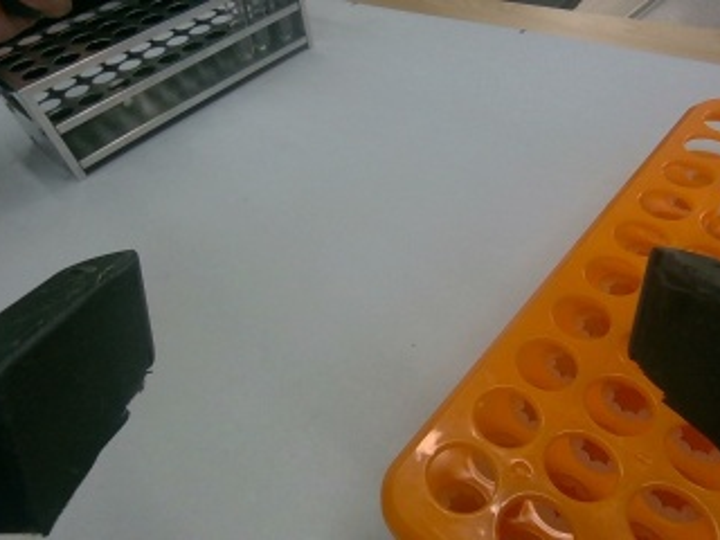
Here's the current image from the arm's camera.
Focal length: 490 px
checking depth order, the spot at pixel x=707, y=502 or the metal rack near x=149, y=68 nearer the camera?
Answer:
That would be the spot at pixel x=707, y=502.
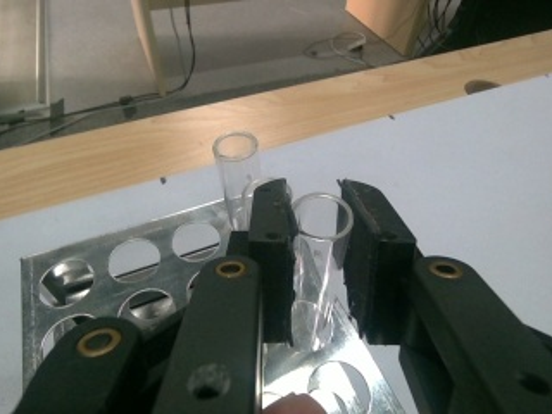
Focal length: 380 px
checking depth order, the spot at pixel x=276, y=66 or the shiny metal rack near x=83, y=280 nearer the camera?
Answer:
That would be the shiny metal rack near x=83, y=280.
